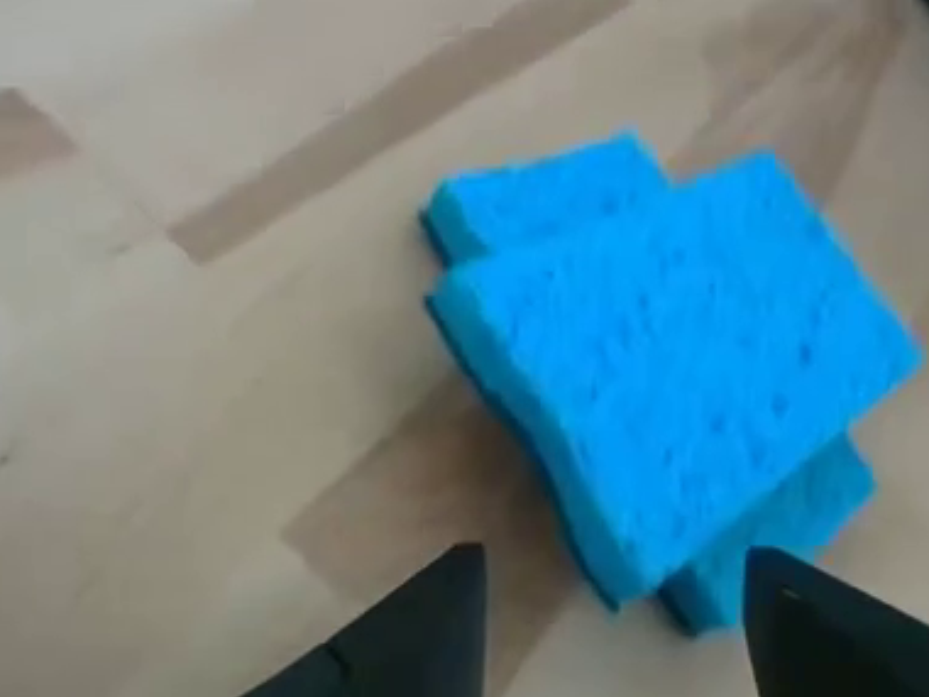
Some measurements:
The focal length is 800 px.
the sponge @ 678,338 horizontal side vs hand: right
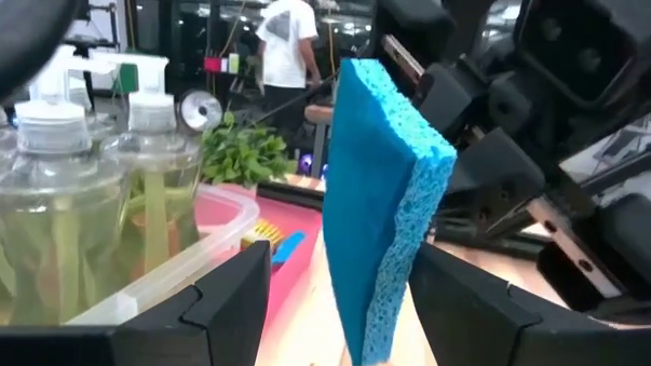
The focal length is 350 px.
the bright-blue sponge @ 391,157 horizontal side vs hand: right
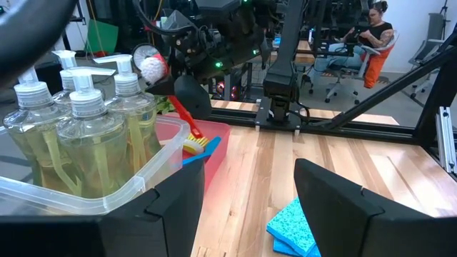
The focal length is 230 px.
the bright-blue sponge @ 288,227 horizontal side vs hand: right
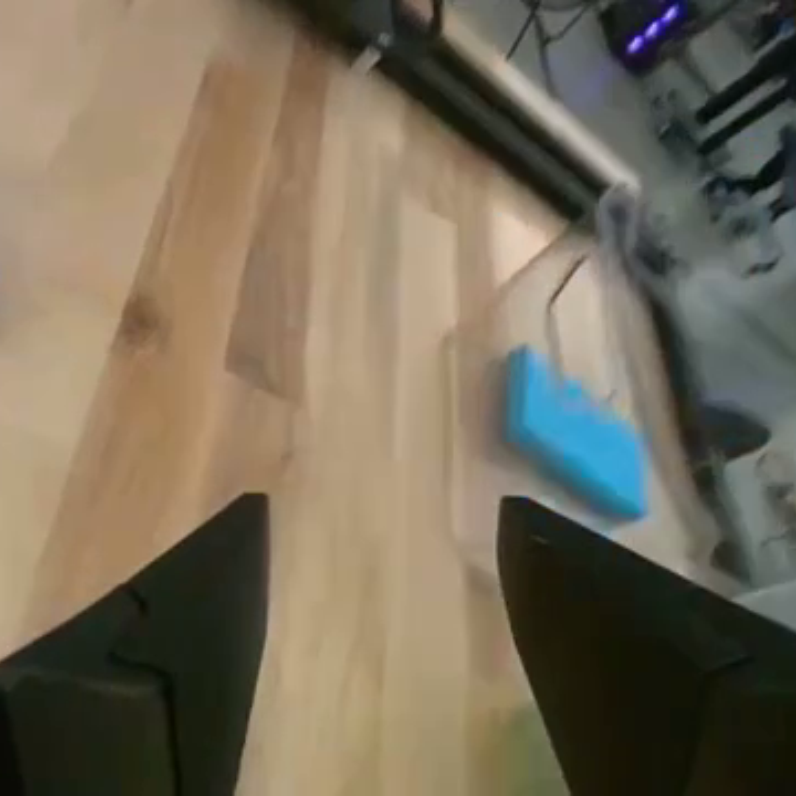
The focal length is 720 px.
the sponge @ 569,434 horizontal side vs hand: right
